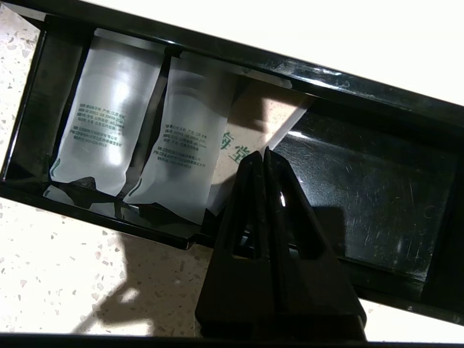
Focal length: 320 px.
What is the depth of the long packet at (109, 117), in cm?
14.0
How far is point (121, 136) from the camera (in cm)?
14.3
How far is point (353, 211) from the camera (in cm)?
16.5
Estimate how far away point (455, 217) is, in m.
0.15
